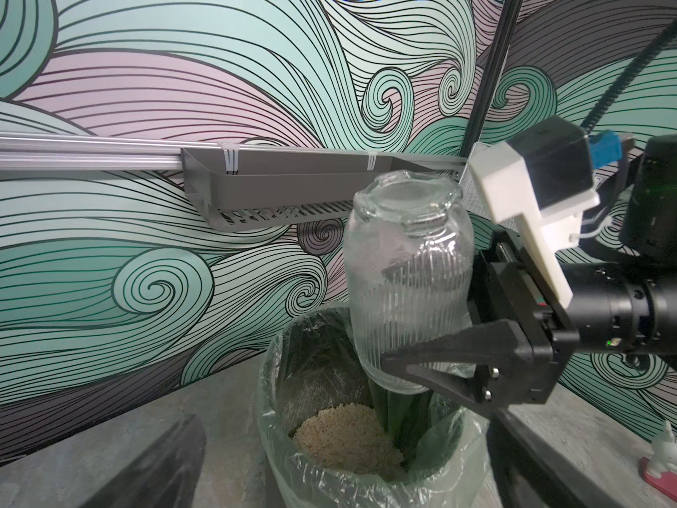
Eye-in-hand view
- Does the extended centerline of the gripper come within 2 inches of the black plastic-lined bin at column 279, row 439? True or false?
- False.
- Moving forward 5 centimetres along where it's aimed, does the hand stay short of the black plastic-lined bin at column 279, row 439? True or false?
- True.
